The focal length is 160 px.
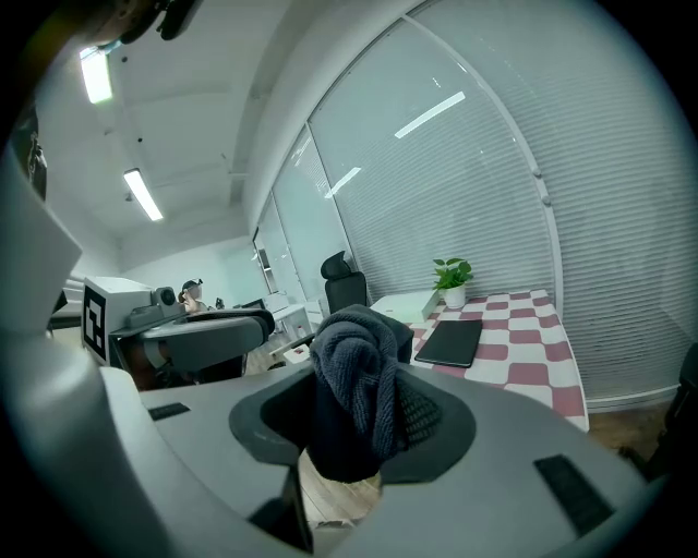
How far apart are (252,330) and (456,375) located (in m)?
0.418

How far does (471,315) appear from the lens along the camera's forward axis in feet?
1.706

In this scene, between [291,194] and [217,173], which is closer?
[291,194]

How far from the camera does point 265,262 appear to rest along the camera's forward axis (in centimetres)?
357.8

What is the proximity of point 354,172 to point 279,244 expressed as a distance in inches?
64.60

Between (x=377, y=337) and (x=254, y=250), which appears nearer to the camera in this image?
(x=377, y=337)

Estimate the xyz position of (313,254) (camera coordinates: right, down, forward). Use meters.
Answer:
(-0.370, -0.237, 1.619)

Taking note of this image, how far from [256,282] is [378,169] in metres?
3.716

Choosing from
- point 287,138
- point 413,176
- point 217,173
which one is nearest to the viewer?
point 413,176

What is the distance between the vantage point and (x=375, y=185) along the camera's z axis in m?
0.892

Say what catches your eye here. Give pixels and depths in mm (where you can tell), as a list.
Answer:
- potted plant [452, 280]: 608 mm
- dark grey cloth [351, 353]

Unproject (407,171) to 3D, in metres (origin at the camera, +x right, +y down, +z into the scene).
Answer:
(0.290, -0.542, 0.728)

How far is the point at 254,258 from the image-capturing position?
361.6cm

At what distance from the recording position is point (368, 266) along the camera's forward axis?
1151 millimetres

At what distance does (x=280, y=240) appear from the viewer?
7.049 feet

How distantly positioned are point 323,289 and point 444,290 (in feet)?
4.054

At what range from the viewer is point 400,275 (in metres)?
0.975

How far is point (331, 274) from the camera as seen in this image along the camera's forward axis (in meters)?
1.268
